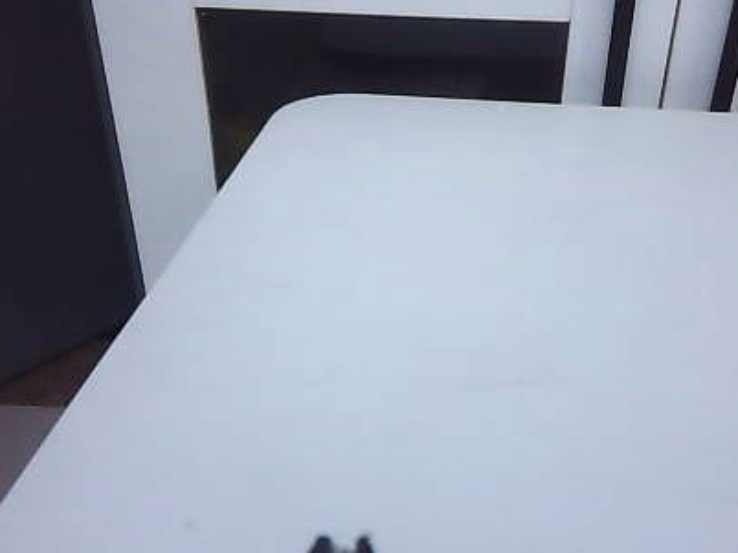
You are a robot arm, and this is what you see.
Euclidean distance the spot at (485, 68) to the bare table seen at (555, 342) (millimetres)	309
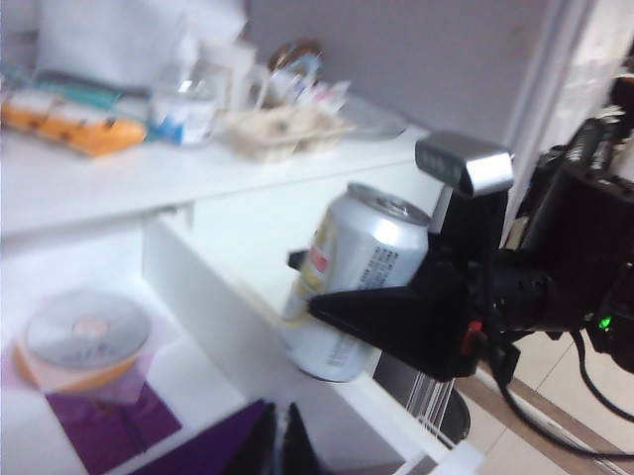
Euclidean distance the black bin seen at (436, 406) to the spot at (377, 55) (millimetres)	872
